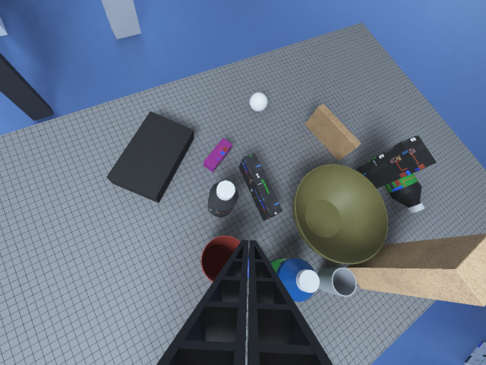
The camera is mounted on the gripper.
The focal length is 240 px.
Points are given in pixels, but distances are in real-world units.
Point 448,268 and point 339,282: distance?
~20.2 cm
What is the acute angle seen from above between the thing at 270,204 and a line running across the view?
~66 deg
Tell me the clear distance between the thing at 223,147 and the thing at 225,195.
~4.6 cm
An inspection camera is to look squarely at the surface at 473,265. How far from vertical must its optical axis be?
~0 deg
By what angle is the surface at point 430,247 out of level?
~90 deg
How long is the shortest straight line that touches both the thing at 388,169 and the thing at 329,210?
~2.4 cm
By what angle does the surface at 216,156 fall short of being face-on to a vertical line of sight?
~1 deg
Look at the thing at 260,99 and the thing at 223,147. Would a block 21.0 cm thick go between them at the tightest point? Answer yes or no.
no
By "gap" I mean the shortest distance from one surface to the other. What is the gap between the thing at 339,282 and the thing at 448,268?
~2.9 cm
